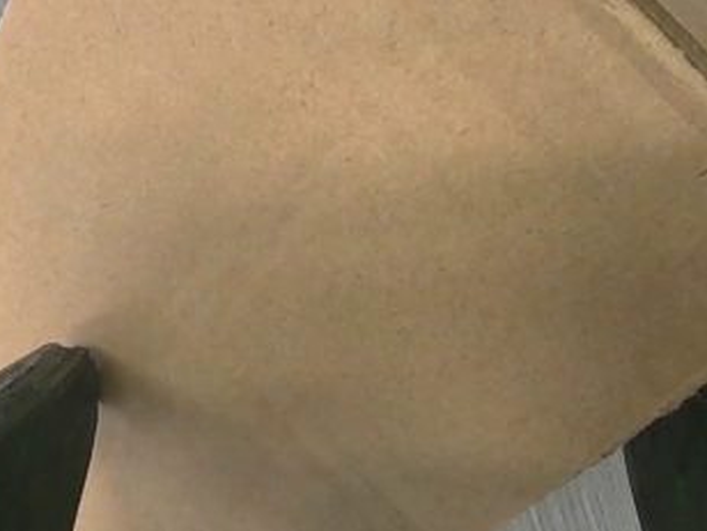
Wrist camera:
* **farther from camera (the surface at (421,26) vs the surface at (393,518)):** The surface at (393,518)
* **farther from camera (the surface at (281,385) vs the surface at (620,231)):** The surface at (281,385)
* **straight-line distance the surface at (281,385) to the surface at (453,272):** 3.4cm
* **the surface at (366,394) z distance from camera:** 12.4cm
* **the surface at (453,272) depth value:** 11.1cm
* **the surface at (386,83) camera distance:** 10.7cm
